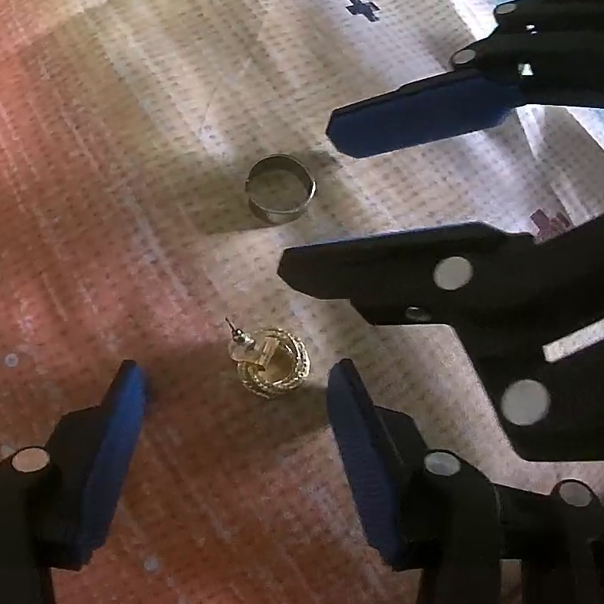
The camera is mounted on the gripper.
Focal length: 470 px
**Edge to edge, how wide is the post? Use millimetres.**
21 mm

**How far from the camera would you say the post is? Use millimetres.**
123 mm

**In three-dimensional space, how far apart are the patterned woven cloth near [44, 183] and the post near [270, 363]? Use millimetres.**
88 mm

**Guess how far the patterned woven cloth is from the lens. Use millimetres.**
139 mm

